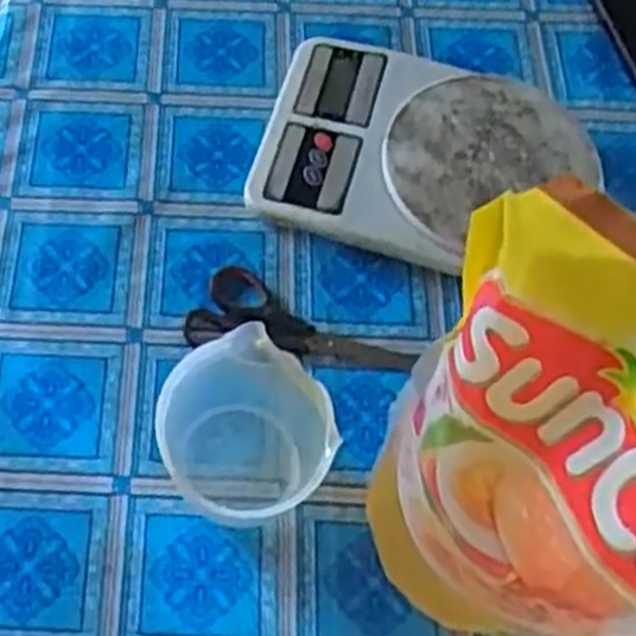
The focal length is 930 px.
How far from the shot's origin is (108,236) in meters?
0.624

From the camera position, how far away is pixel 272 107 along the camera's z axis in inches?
26.43

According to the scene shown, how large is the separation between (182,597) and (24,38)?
1.379 feet

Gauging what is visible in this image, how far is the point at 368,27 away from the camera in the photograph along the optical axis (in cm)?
69.8

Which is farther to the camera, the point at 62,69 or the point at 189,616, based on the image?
the point at 62,69

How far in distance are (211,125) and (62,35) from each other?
5.67 inches

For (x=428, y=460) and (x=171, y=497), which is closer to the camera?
(x=428, y=460)

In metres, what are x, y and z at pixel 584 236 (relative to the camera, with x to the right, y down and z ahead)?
(0.097, -0.031, 0.355)

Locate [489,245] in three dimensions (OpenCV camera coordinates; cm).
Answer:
(6.6, -2.9, 37.5)

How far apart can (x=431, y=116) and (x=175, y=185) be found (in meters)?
0.185

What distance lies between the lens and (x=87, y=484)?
0.560 m

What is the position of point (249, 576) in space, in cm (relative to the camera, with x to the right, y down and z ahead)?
(-4.1, 14.6, 55.3)

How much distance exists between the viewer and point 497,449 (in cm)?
41.5

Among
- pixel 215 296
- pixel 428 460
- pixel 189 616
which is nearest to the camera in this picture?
pixel 428 460

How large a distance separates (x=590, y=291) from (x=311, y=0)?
435 millimetres

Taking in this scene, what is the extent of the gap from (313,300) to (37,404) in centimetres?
19.0

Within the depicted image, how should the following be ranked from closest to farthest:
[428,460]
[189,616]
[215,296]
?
[428,460]
[189,616]
[215,296]

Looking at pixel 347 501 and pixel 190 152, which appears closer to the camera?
pixel 347 501

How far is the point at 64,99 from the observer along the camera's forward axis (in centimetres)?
66.3

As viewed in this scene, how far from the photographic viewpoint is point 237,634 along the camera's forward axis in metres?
0.542

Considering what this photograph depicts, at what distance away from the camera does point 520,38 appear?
2.368 ft

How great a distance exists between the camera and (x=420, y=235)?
24.35 inches

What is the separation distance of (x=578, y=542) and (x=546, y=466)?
0.099 ft
